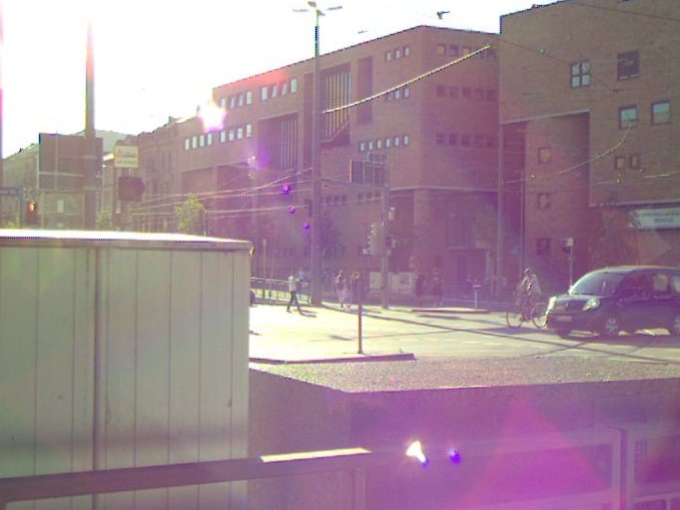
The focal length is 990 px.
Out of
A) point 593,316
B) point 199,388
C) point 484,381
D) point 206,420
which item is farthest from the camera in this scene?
point 593,316

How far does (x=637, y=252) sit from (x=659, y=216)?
9.14 ft

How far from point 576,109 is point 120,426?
68156mm

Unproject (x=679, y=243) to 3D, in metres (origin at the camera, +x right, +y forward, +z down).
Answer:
(20.20, 58.96, -0.63)

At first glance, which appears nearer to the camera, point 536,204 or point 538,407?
point 538,407

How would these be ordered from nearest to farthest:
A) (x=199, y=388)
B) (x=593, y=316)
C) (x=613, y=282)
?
(x=199, y=388)
(x=593, y=316)
(x=613, y=282)

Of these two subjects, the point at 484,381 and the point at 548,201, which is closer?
the point at 484,381

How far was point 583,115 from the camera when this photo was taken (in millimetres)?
73911

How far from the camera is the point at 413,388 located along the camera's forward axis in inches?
503

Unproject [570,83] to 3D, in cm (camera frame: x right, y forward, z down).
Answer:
(1684, 7226, -1198)

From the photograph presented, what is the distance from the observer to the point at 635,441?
29.4 ft

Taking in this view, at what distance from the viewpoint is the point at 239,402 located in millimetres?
11347

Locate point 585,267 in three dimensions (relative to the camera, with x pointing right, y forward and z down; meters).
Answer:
(17.60, 71.12, 0.89)

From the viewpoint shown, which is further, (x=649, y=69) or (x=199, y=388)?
(x=649, y=69)

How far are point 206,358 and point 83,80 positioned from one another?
61.4ft

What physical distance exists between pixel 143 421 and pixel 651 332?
56.5 ft

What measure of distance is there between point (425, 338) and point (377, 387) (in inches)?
369

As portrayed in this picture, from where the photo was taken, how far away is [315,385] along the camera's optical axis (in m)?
12.9

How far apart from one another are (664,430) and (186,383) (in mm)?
6184

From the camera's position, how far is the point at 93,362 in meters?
15.3

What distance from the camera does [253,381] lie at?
13.5 metres

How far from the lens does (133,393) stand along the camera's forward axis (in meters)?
11.9

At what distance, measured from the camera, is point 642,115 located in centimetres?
6765
